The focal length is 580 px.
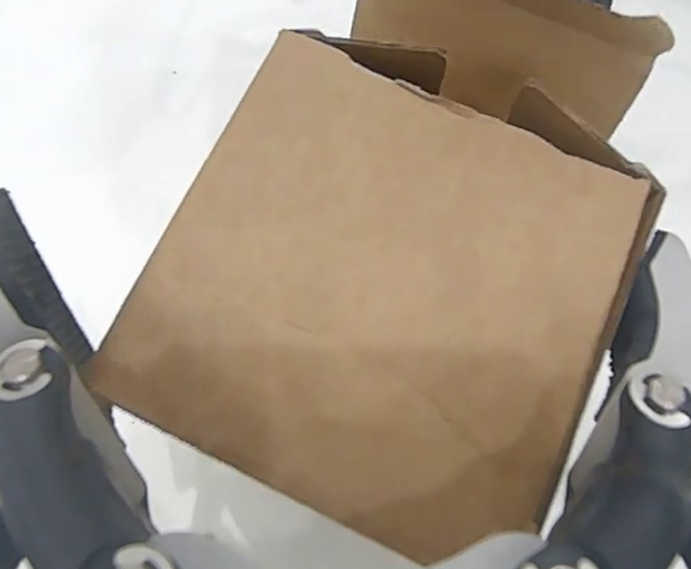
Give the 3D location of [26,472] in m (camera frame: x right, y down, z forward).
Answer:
(-0.040, 0.023, 0.075)

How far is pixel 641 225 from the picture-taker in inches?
4.19

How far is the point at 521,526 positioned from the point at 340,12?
0.218 m

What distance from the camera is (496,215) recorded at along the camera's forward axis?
0.353 feet

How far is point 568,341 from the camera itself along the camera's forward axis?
0.336 feet

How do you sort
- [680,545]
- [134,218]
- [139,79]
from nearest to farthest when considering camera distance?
[680,545], [134,218], [139,79]

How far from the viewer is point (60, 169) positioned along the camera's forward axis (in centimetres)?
22.0

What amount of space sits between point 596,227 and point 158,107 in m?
0.184

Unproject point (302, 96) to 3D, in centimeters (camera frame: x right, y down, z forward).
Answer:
(-0.9, -3.8, 11.3)

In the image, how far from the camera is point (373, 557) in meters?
0.170

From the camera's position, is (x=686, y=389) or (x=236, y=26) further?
(x=236, y=26)

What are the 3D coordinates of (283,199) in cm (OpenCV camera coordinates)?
(-1.2, -1.6, 10.9)

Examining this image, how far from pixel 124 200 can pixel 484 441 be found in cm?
16.6

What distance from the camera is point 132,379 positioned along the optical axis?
102mm

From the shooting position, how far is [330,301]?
10.5 centimetres

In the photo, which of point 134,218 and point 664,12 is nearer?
point 134,218

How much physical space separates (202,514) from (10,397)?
0.361ft

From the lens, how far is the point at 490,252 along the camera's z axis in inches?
4.19

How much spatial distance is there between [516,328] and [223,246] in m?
0.055

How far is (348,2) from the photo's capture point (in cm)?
24.3

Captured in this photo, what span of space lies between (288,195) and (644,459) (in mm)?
72

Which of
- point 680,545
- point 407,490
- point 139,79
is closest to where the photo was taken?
point 680,545

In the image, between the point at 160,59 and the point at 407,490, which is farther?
the point at 160,59
